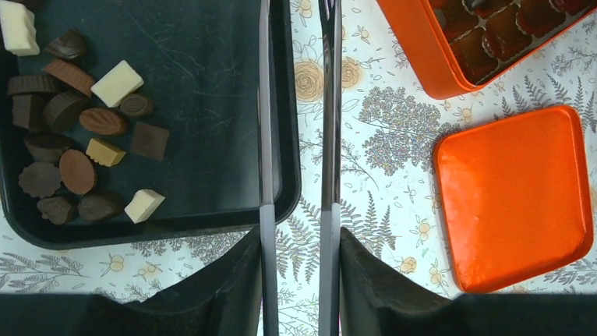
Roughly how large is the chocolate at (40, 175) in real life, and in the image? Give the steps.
Actual span ≈ 2.8 cm
Opposite edges: (40, 162), (40, 196)
Span in pixels = 196 - 162 = 34 px
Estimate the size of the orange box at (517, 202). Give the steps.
Actual span ≈ 18.9 cm
Opposite edges: (503, 120), (531, 276)
Span in pixels = √((531 - 503)² + (276 - 120)²) = 158 px
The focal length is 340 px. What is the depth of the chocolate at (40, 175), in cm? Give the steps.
Depth = focal length × actual span / span in pixels = 340 × 2.8 / 34 = 28.0 cm
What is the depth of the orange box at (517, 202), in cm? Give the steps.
Depth = focal length × actual span / span in pixels = 340 × 18.9 / 158 = 40.7 cm
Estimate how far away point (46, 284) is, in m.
0.295
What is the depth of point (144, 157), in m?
0.300
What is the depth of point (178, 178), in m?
0.308
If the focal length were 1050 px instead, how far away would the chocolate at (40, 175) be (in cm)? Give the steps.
Depth = focal length × actual span / span in pixels = 1050 × 2.8 / 34 = 86.5 cm
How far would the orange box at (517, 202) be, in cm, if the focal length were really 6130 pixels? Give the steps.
Depth = focal length × actual span / span in pixels = 6130 × 18.9 / 158 = 733.3 cm
